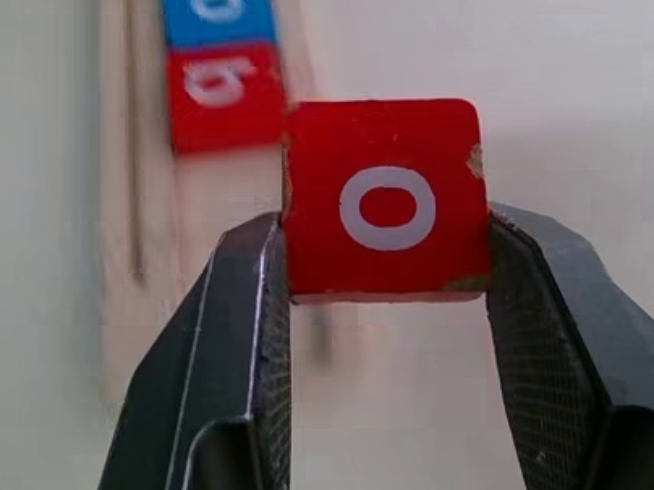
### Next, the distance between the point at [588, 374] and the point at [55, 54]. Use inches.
7.0 inches

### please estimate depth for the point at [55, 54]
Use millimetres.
186 millimetres

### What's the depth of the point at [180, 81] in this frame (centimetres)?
17.3 centimetres

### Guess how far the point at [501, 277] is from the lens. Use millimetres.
90 millimetres

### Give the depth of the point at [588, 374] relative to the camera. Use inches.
2.5 inches

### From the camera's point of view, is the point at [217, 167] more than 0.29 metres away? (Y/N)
N

